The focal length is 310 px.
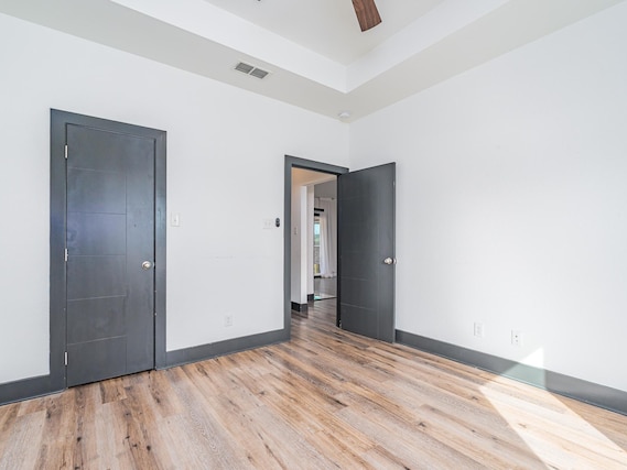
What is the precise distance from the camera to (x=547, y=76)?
2430 mm

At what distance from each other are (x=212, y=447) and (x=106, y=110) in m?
2.64

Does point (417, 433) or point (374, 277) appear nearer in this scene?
point (417, 433)

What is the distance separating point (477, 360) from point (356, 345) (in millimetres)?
1213

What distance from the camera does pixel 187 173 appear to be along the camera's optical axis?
2.97 m

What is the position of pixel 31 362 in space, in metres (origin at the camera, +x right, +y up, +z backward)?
(-2.07, -0.94, -2.29)

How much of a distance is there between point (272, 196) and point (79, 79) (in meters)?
1.93

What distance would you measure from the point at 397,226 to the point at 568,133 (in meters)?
1.70

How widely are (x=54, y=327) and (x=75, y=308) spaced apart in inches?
6.9

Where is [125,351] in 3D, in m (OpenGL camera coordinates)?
(-1.60, -0.99, -2.64)

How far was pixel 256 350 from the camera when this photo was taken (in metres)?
3.29

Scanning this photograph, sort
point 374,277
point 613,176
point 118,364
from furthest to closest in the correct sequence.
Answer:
point 374,277, point 118,364, point 613,176

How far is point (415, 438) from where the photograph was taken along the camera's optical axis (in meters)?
1.80

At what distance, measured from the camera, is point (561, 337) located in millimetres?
2347

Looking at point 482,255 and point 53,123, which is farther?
point 482,255

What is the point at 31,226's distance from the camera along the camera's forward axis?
230 cm

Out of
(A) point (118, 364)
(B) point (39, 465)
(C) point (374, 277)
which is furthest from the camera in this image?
(C) point (374, 277)

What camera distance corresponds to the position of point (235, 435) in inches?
72.4

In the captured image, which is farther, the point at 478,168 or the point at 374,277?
the point at 374,277

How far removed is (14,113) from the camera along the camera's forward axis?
2.25m

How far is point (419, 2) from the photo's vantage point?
8.10 feet

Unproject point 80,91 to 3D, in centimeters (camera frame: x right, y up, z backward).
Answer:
(-186, 114, -249)

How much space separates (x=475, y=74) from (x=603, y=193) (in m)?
1.49
